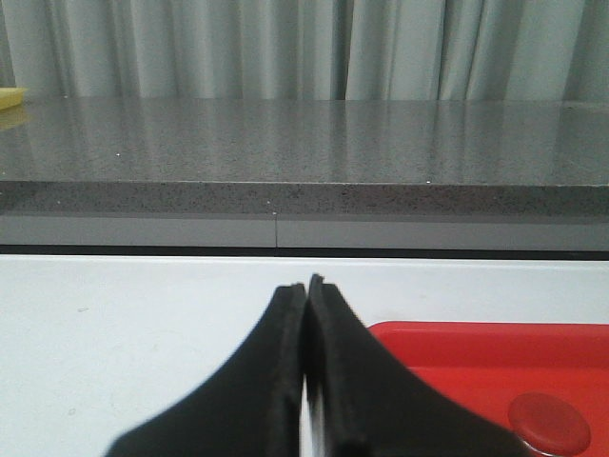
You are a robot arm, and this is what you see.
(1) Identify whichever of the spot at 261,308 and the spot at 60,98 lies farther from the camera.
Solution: the spot at 60,98
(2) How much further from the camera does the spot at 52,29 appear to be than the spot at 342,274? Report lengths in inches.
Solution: ~24.0 inches
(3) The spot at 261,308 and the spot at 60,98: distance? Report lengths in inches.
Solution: ~36.4 inches
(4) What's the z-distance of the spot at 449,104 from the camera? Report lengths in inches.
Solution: ~42.4 inches
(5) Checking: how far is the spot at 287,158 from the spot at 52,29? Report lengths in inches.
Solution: ~33.8 inches
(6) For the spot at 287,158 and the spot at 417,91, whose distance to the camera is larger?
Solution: the spot at 417,91
